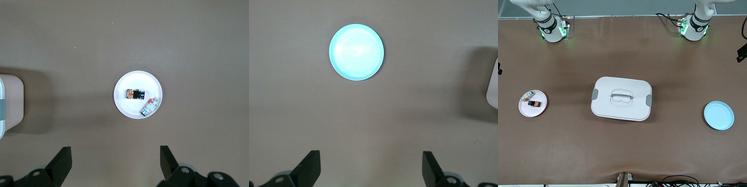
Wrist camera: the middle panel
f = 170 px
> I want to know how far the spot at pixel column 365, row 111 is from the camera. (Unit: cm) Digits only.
63.9
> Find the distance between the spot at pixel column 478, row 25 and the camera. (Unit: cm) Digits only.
55.3
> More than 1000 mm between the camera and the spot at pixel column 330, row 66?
no
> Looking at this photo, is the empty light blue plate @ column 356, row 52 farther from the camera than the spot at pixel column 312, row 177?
yes
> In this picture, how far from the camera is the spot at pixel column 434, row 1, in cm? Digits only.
55.3
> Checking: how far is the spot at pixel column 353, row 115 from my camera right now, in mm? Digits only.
645
